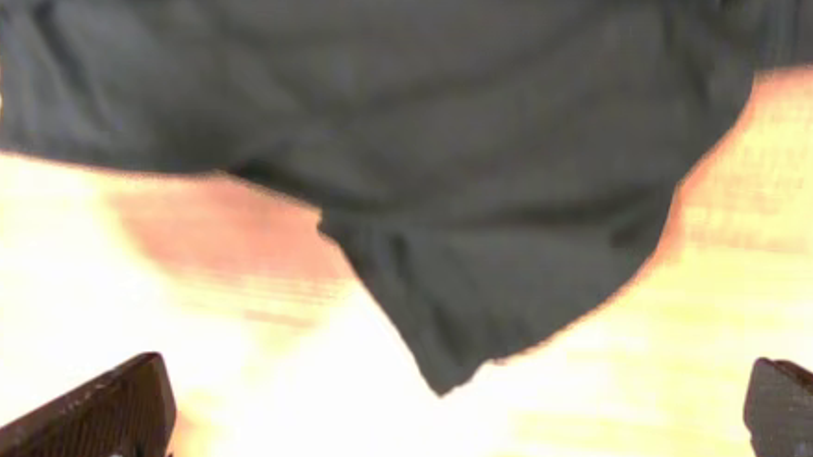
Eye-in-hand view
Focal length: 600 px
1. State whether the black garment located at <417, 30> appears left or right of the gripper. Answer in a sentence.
In the photo, the black garment located at <417, 30> is found to the left of the gripper.
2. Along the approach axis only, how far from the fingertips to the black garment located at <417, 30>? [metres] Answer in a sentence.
Along the gripper's pointing direction, the black garment located at <417, 30> lies ahead of the fingertips by 0.29 meters.
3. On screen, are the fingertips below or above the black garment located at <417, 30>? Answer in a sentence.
In the frame, the fingertips are below the black garment located at <417, 30>.
